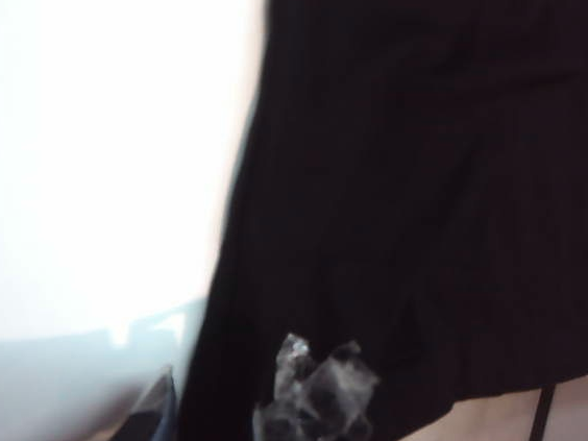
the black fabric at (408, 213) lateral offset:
2.4in to the right
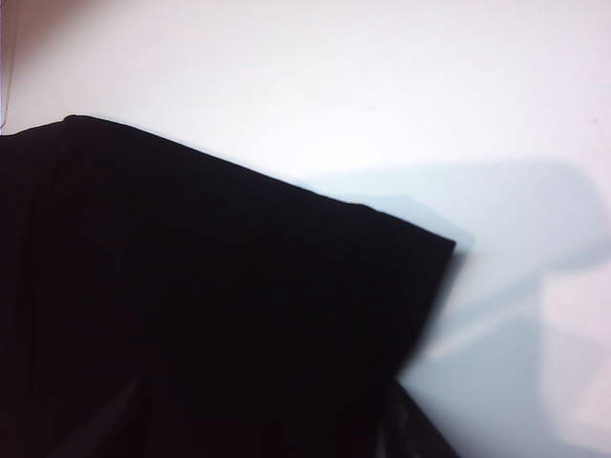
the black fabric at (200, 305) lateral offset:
1.1in to the left
